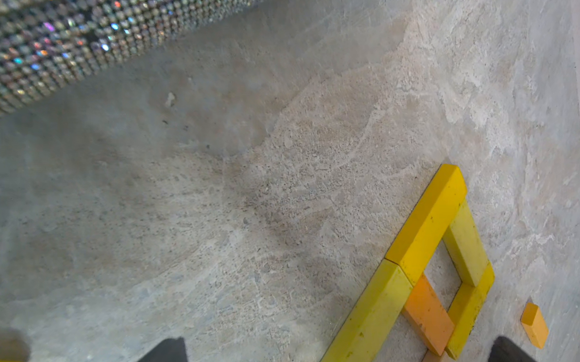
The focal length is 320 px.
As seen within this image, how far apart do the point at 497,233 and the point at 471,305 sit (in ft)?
0.29

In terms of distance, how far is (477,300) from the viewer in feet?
0.92

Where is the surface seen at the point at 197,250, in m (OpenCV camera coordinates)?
(-0.038, 0.027, 0.144)

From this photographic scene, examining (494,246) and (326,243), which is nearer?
(326,243)

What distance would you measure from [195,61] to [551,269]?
1.893 ft

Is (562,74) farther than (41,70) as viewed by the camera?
Yes

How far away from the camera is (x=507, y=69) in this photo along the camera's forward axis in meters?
0.27

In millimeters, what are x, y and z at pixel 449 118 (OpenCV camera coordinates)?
(127, -46, 233)

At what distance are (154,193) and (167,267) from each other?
2.9 cm

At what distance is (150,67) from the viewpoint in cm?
12.4

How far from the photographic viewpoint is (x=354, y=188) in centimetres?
18.9

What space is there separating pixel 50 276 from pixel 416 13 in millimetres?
222

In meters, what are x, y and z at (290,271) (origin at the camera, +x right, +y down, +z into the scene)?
(0.001, 0.045, 0.173)

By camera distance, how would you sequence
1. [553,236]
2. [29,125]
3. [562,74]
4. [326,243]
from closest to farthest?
1. [29,125]
2. [326,243]
3. [562,74]
4. [553,236]

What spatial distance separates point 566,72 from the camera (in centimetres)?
36.2

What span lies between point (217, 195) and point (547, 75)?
40.1 centimetres

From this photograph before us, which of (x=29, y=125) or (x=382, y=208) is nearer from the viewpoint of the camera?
(x=29, y=125)

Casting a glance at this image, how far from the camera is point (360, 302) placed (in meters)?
0.20

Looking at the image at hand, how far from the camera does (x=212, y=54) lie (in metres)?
0.13

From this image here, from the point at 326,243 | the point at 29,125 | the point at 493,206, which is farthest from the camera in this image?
the point at 493,206

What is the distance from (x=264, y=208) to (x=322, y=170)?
0.04m

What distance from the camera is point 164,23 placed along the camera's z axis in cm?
9.5

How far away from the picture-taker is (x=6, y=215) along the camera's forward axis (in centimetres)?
11.1
